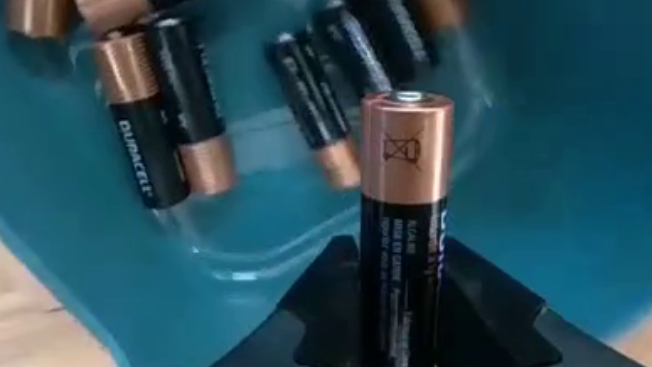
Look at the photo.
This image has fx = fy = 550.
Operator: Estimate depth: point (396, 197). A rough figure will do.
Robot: The range from the camera to point (396, 197) is 8 cm.
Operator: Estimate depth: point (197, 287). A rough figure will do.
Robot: The range from the camera to point (197, 287) is 18 cm.
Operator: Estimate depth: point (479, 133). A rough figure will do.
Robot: The range from the camera to point (479, 133) is 18 cm.
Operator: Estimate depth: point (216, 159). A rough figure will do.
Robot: The range from the camera to point (216, 159) is 15 cm.
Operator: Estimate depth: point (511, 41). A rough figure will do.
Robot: The range from the camera to point (511, 41) is 15 cm.
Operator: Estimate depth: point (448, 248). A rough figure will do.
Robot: The range from the camera to point (448, 248) is 10 cm.
